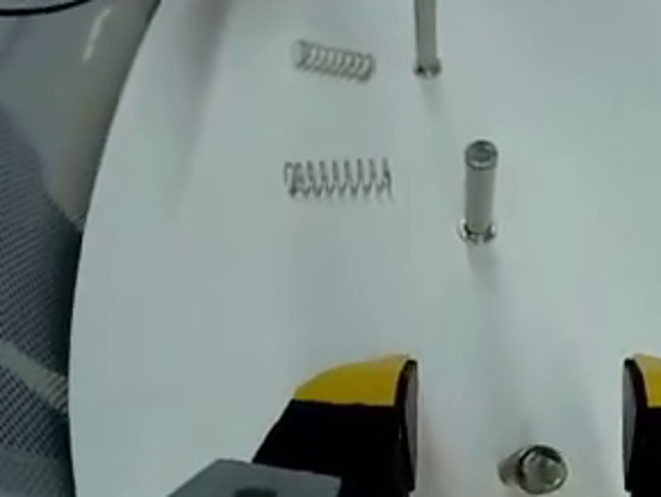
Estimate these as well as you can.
Q: For this image, determine the depth of pixel <306, 74>. (in centimetres) Answer in JSON.
A: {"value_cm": 28.5}
Q: i need the depth for pixel <299, 21>
(in centimetres) Answer in JSON.
A: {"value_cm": 31.4}
Q: the camera and pixel <655, 30> less than 20 centimeters apart? Answer in JSON.
A: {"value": false}
